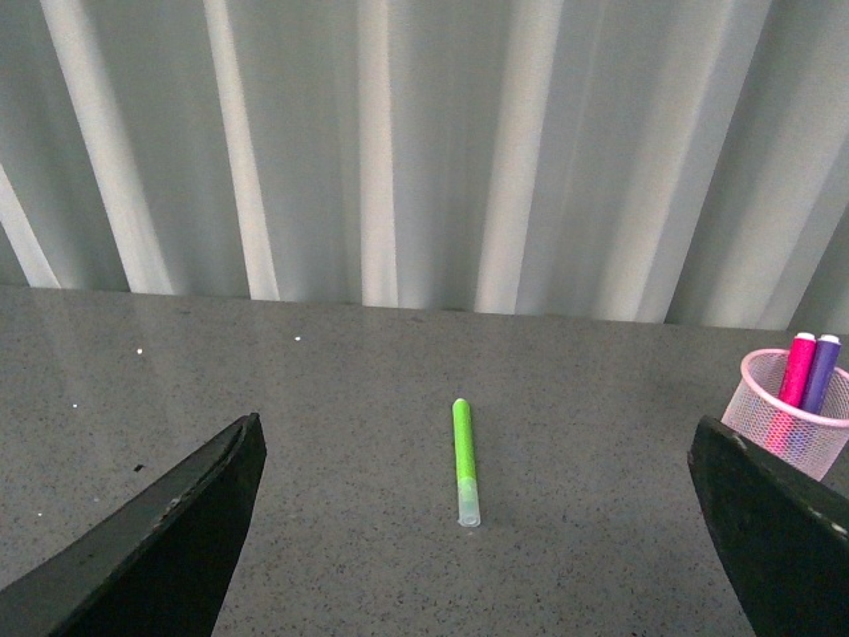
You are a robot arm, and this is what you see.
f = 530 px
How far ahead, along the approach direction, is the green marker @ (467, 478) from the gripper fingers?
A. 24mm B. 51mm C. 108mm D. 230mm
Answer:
D
